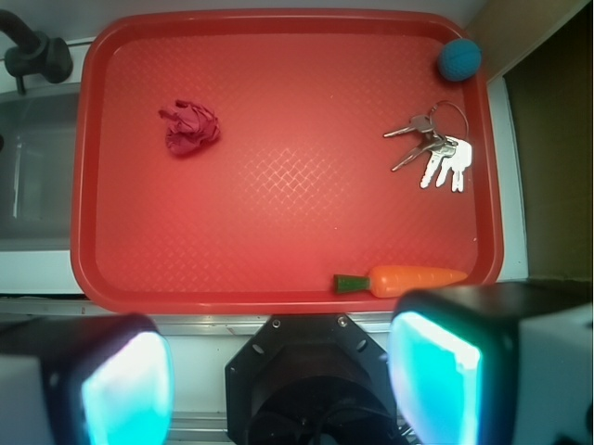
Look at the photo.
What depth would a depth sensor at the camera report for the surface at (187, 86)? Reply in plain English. Roughly 31.8 centimeters from the viewpoint.
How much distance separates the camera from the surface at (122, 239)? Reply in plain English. About 30.1 centimeters from the camera.
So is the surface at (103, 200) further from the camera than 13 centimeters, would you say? yep
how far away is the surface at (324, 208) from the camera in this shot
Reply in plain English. About 30.7 centimeters.
